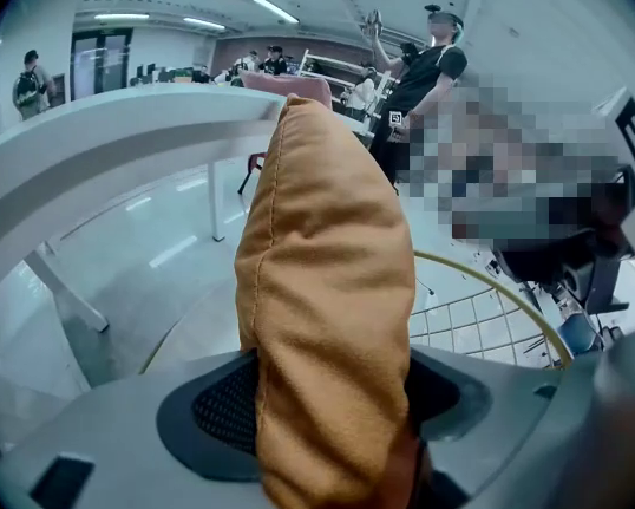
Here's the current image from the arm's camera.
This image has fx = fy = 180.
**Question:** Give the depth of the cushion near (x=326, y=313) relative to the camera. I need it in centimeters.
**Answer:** 8.1 cm.

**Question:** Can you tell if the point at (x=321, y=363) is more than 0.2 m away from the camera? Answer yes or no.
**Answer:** No.

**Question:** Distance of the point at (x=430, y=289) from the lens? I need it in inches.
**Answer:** 48.2 in.

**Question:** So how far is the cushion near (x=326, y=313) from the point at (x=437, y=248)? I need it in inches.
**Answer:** 87.1 in.

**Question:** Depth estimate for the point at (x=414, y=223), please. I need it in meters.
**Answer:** 2.086 m.

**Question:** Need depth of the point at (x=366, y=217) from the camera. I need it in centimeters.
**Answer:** 10.0 cm.

